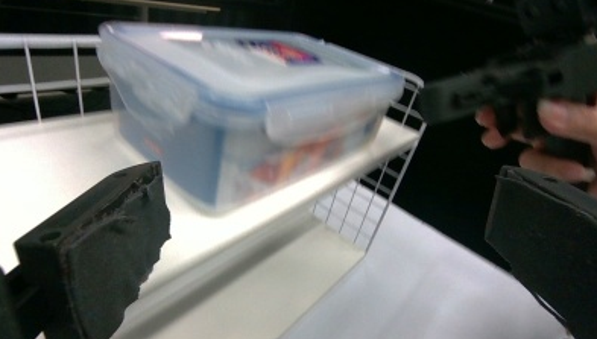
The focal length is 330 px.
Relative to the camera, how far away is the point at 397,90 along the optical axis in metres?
0.282

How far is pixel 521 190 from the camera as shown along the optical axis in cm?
8.0

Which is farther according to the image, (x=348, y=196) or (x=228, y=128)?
(x=348, y=196)

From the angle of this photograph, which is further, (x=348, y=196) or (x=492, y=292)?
(x=348, y=196)

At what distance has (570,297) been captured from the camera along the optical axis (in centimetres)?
6.9

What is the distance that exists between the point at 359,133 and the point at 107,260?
0.229 m

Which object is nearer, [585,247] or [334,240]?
[585,247]

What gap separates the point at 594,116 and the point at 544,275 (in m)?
0.196

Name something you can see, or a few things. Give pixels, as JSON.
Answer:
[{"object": "white wire shelf", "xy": [58, 157]}, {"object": "red label", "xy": [284, 52]}]

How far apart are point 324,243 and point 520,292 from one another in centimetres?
30.5

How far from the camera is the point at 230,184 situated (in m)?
0.177

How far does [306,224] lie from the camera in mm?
480

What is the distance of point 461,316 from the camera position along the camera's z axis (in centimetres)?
42.3

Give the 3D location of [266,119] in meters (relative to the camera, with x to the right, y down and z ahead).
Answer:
(-0.016, -0.026, 0.168)

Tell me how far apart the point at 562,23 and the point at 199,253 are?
0.919ft

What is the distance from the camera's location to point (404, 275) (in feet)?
1.515

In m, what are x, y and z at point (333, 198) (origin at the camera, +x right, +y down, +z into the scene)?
(0.061, 0.050, 0.580)

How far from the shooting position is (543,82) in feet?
0.640
